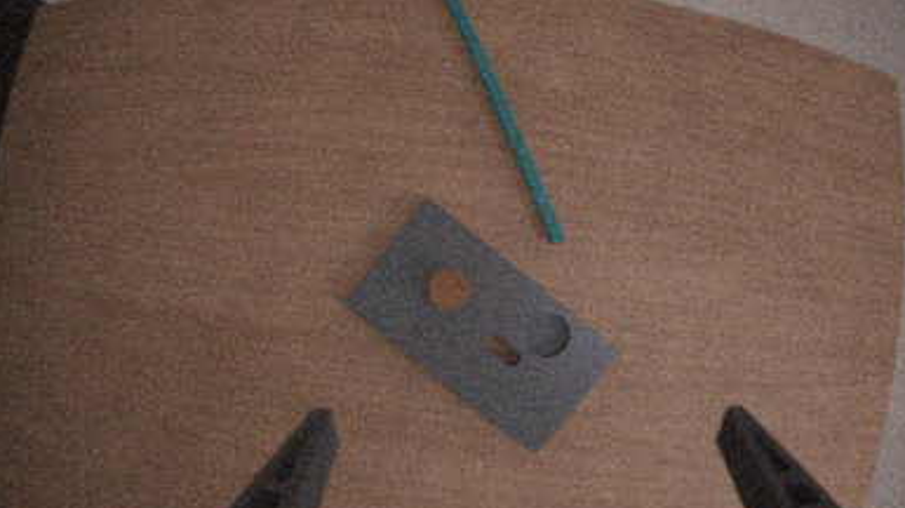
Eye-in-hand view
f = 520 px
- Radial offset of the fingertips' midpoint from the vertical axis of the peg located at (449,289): 4 cm
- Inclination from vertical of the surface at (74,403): 90°
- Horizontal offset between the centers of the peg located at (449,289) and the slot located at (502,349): 6 cm
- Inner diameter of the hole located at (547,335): 4 cm
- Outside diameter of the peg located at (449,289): 3 cm
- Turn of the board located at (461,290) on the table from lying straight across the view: 39°
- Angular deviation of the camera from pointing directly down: 5°
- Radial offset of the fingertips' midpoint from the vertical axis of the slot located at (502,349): 2 cm
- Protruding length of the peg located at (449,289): 2 cm
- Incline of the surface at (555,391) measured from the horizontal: 0°
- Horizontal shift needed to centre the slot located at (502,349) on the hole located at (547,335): 4 cm
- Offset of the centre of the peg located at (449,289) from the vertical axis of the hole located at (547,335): 9 cm
